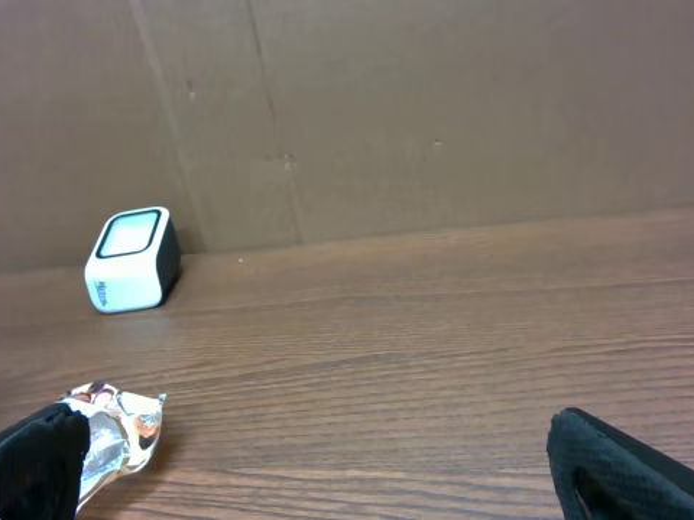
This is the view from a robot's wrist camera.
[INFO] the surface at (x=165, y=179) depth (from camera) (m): 0.639
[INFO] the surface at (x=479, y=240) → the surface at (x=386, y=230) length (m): 0.122
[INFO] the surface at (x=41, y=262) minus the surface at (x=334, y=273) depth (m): 0.180
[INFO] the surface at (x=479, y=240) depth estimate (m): 0.569
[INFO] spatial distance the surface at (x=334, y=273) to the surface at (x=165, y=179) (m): 0.283
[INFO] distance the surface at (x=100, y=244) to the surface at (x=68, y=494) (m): 0.537
